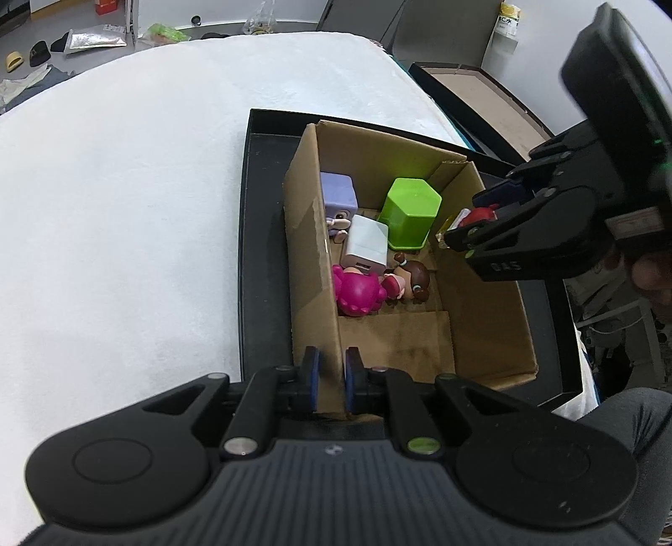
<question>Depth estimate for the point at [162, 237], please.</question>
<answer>24.2 cm</answer>
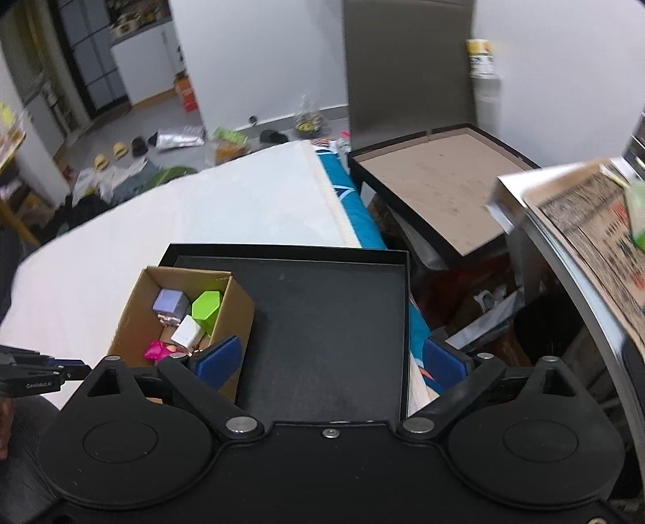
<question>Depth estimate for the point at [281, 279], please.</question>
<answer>45.2 cm</answer>
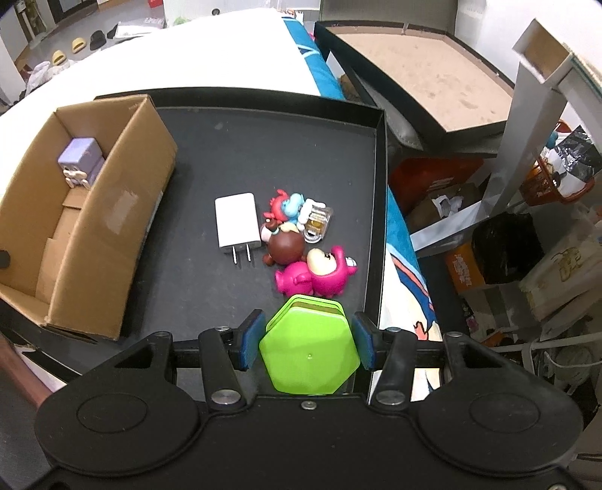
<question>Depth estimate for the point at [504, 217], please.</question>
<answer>51.7 cm</answer>
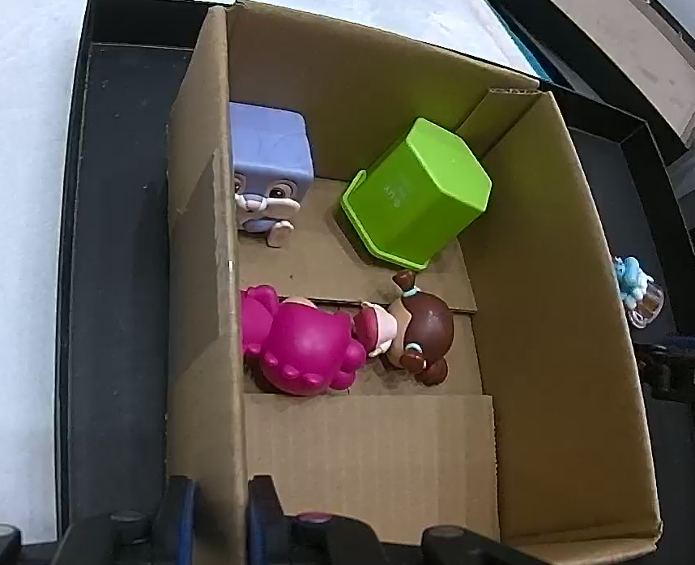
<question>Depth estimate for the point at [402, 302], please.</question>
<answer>26.5 cm</answer>
